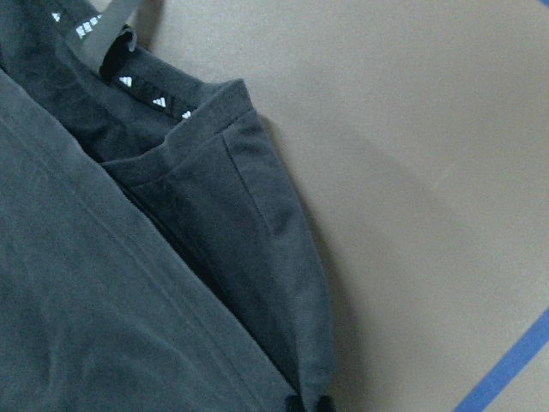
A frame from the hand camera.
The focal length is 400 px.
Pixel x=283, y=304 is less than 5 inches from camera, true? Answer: no
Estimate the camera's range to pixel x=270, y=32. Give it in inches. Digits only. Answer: 8.0
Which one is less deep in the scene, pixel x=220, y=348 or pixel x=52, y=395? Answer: pixel x=220, y=348
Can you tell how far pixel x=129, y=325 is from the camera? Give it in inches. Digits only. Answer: 7.8
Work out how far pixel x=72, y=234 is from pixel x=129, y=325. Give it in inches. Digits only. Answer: 2.2
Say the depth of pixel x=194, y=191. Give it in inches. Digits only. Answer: 7.7
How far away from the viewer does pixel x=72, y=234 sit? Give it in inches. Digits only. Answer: 8.1
